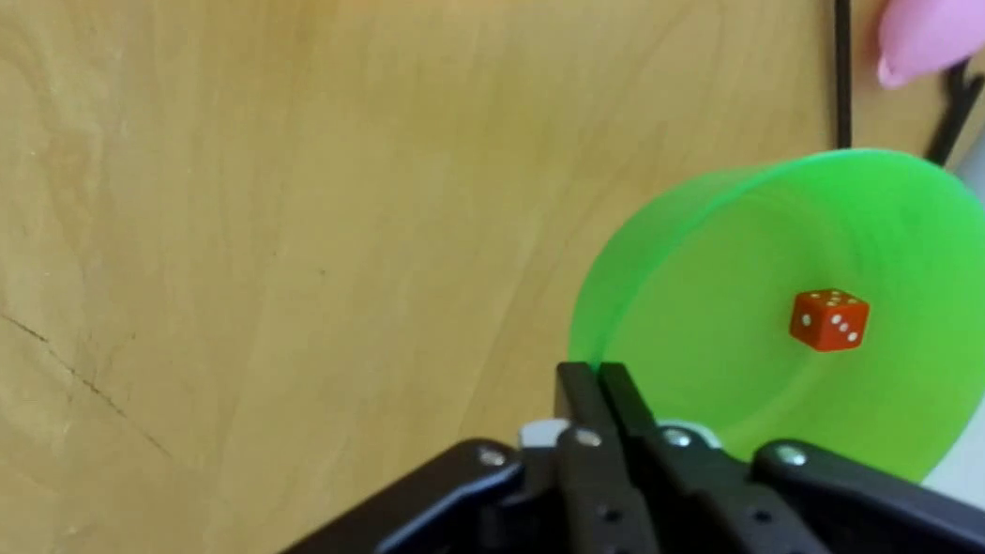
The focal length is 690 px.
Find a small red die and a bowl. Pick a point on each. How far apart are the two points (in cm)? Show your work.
Small red die: pixel (828, 321), depth: about 20.8 cm
Bowl: pixel (720, 310), depth: about 21.8 cm
Difference in the image plane: about 2.9 cm
Depth difference = 21.8 - 20.8 = 1.0 cm
Total distance = sqrt(difference in the image plane^2 + depth difference^2) = sqrt(2.9^2 + 1.0^2) = 3.1 cm
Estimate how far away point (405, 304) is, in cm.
35.1
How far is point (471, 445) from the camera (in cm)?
12.2
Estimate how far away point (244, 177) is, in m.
0.307
